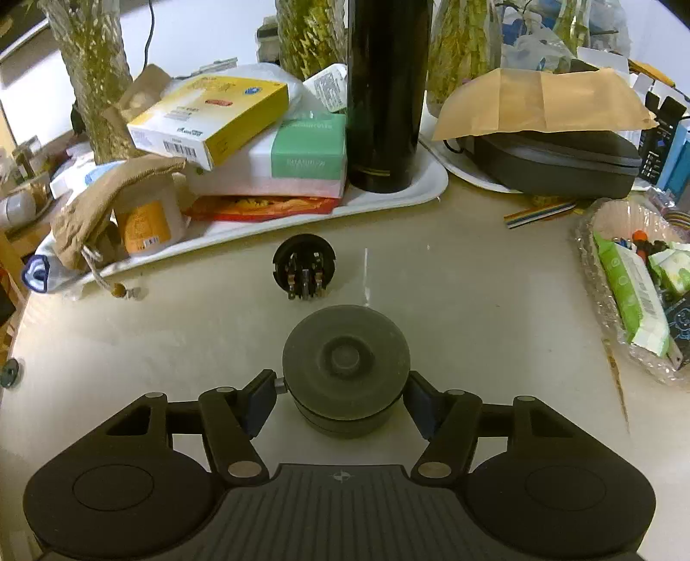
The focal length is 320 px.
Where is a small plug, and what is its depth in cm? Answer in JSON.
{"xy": [304, 270], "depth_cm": 20.2}
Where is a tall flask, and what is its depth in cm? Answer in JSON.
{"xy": [384, 95], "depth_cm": 21.1}
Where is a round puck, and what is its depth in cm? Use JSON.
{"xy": [346, 367], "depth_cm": 14.1}
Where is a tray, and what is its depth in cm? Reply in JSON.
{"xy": [388, 201], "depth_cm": 24.6}
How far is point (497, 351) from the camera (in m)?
0.19
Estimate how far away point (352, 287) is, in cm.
21.8
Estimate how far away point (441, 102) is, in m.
0.39
